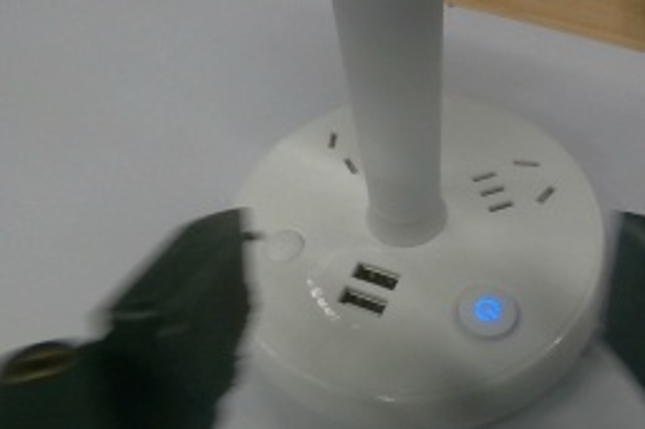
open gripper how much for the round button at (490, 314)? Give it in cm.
1.6 cm.
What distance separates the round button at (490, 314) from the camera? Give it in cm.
14.3 cm.
